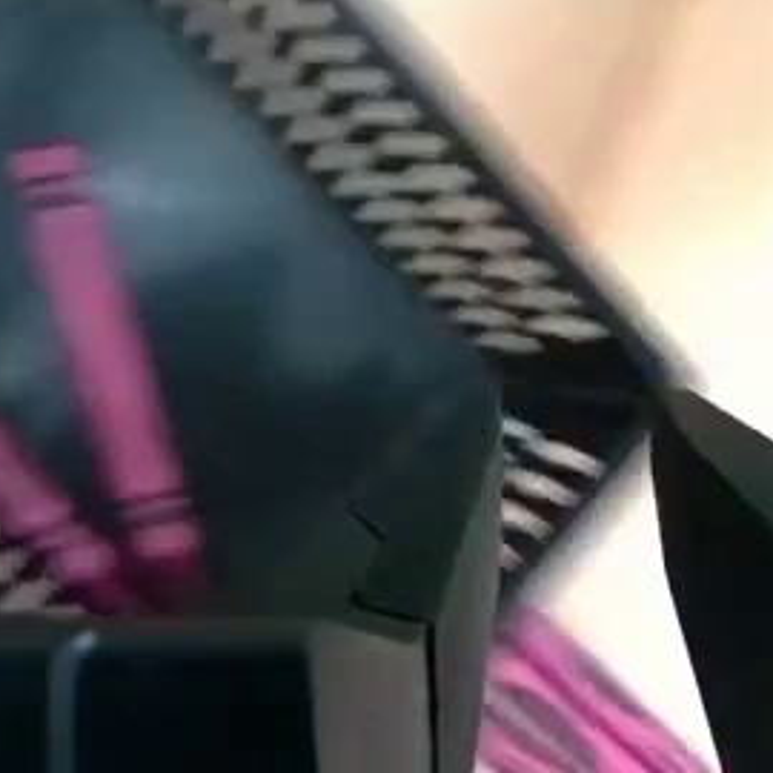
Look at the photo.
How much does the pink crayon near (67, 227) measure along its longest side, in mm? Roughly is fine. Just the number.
88

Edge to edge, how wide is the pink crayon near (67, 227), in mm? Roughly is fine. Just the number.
13

